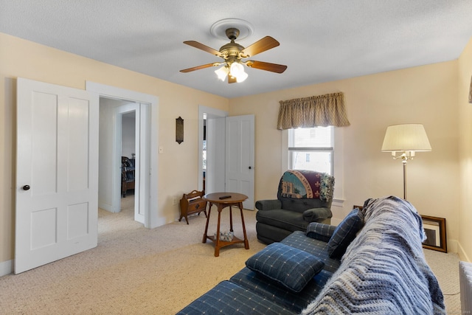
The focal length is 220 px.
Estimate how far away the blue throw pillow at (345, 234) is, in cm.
171.4
